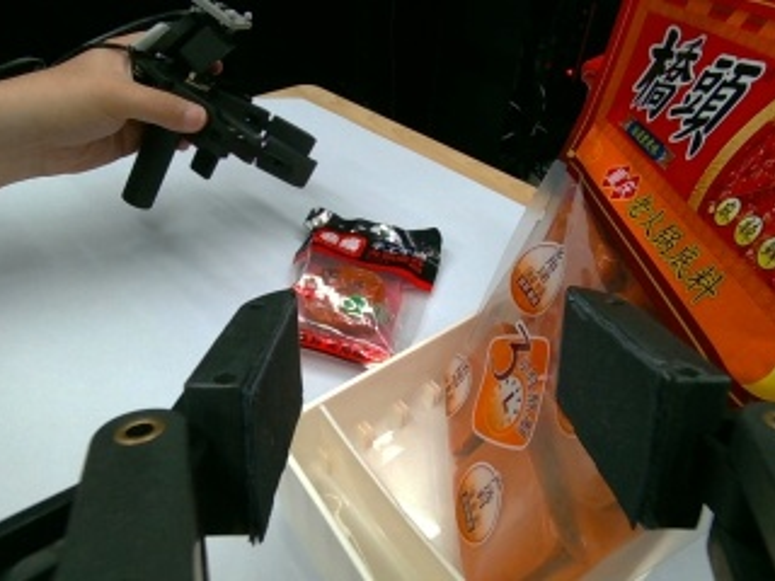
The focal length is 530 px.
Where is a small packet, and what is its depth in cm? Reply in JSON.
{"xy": [366, 262], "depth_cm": 40.7}
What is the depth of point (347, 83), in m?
1.60
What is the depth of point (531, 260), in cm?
24.7
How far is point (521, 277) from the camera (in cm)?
25.0
